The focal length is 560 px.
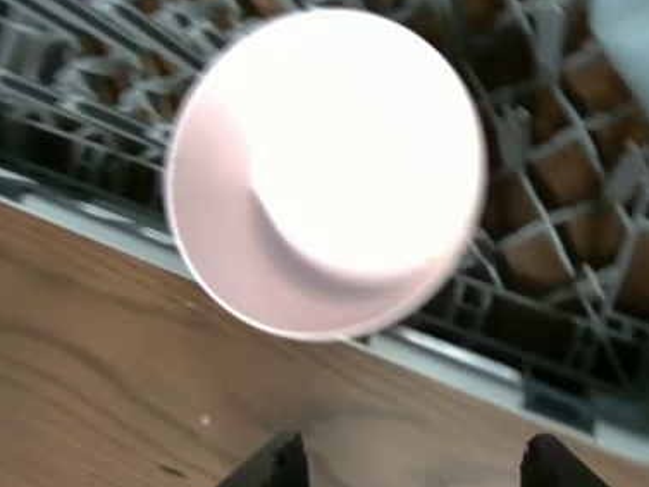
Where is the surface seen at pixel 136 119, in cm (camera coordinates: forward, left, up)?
(38.4, 11.7, 7.9)

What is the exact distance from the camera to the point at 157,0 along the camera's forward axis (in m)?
0.397

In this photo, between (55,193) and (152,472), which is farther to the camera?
(152,472)

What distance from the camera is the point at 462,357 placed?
0.233m

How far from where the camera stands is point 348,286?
0.222 metres

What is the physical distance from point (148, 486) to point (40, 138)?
24.4 cm

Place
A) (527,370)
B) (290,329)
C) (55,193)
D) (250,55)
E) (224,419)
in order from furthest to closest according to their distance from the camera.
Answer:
(224,419), (55,193), (527,370), (250,55), (290,329)

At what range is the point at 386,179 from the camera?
0.221m

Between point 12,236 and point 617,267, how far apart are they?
403mm

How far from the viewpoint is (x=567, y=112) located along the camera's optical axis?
11.28 inches

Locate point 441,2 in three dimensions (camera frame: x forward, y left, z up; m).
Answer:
(0.318, -0.068, 0.138)

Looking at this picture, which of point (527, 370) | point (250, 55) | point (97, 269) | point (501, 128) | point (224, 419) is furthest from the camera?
point (97, 269)

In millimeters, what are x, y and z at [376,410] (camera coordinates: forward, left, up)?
(325, -31, -98)

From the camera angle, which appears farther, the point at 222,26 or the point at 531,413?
the point at 222,26

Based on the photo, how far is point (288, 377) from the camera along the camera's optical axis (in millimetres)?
347

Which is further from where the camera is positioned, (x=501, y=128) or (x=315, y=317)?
(x=501, y=128)

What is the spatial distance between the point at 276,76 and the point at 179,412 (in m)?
0.238

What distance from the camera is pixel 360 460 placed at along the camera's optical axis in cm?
32.5

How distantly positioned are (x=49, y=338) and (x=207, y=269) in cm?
24.8

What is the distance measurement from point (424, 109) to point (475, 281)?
124mm

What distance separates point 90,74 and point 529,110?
285mm

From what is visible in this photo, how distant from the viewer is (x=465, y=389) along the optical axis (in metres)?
0.210

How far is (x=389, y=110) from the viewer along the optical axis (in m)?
0.215
